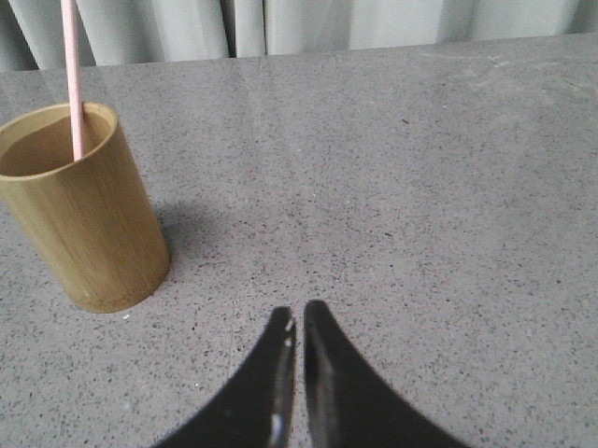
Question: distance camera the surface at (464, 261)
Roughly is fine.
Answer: Around 35 centimeters.

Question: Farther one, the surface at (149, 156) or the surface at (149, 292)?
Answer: The surface at (149, 156).

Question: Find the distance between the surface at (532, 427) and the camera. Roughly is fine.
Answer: Around 26 centimeters.

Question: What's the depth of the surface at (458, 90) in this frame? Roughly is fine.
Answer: Around 54 centimeters.

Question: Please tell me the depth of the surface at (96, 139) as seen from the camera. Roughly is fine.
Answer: Around 32 centimeters.

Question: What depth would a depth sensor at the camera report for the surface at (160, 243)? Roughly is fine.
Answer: Around 34 centimeters.

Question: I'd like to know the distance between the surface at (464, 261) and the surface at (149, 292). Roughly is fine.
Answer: Around 24 centimeters.

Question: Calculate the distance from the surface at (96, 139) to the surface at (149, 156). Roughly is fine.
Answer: Around 16 centimeters.

